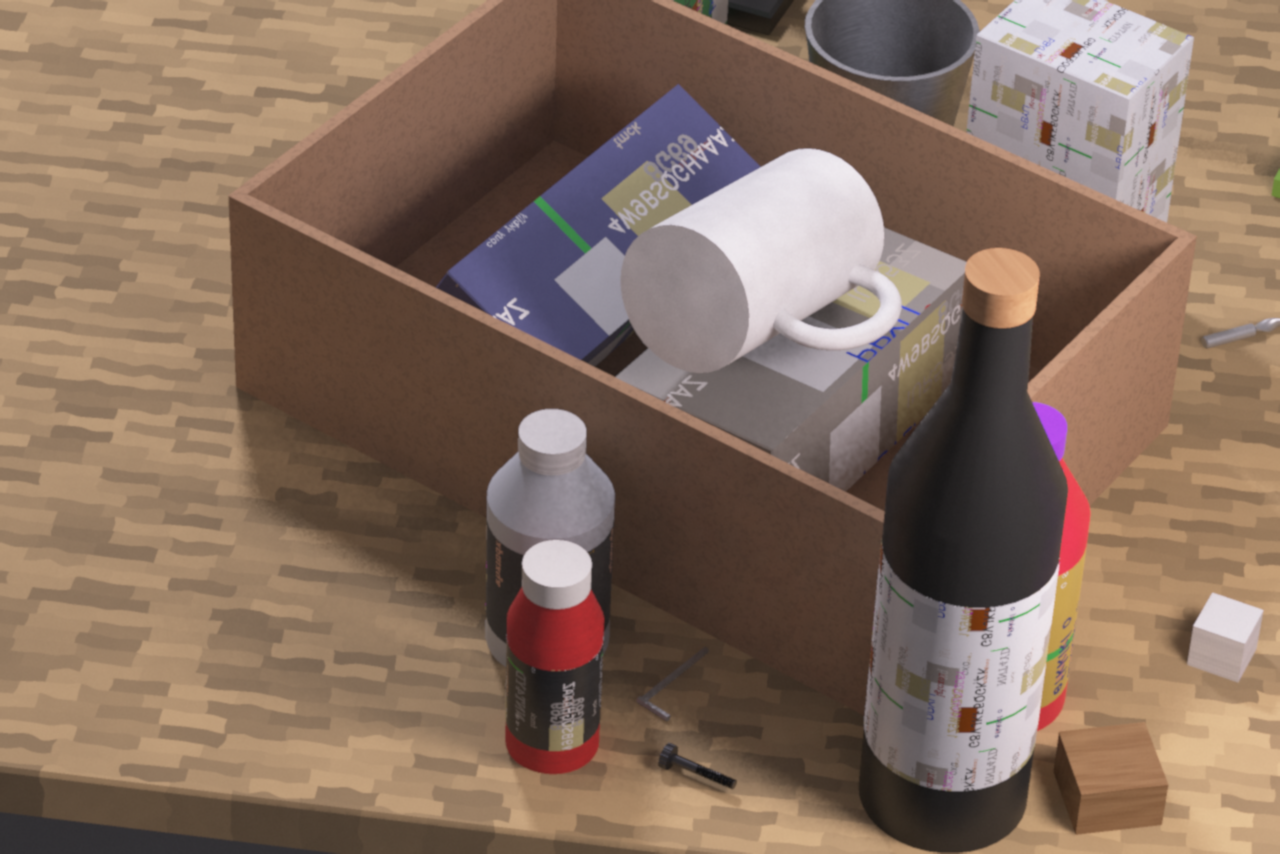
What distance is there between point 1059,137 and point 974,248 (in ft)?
0.244

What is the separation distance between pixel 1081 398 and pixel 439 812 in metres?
0.361

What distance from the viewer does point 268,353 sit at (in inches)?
81.87

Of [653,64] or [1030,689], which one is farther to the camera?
[653,64]

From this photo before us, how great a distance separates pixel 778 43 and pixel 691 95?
0.563 ft

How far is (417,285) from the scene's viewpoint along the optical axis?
6.515ft

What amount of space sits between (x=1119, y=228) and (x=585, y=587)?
357 mm

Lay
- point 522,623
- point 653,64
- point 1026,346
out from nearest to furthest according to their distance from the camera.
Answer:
point 1026,346, point 522,623, point 653,64

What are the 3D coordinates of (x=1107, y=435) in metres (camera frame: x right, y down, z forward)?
(0.223, 0.004, 2.045)

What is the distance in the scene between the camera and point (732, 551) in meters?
1.947

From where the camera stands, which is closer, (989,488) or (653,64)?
(989,488)

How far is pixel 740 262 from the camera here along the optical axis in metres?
1.944

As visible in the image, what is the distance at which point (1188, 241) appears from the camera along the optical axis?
6.657 ft

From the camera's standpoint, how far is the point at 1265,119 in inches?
90.66

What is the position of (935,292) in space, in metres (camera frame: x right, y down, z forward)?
(0.142, -0.065, 2.063)

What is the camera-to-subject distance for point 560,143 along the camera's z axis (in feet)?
7.420

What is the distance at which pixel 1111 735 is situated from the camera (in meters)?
1.912

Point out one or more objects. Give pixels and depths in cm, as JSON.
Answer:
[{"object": "hex key", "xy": [665, 682], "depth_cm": 196.1}, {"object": "block", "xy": [1225, 637], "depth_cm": 196.4}]
